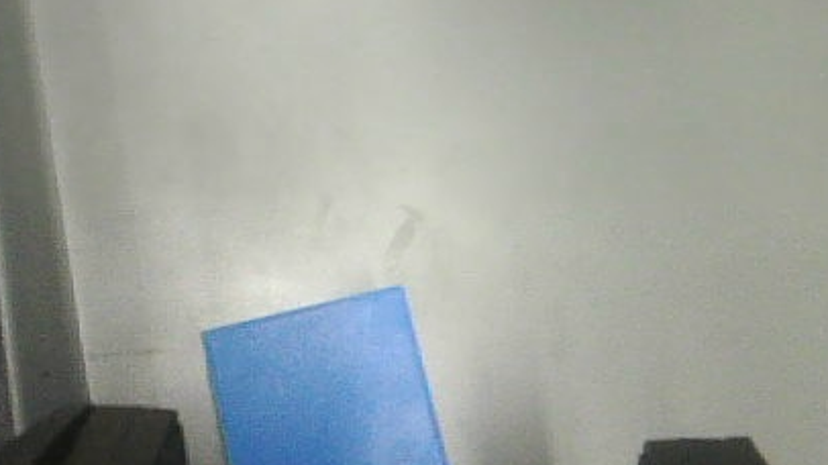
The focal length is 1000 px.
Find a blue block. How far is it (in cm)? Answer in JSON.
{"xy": [323, 408], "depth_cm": 16.6}
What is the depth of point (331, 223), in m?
0.21
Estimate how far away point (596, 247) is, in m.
0.22
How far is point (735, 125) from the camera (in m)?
0.23
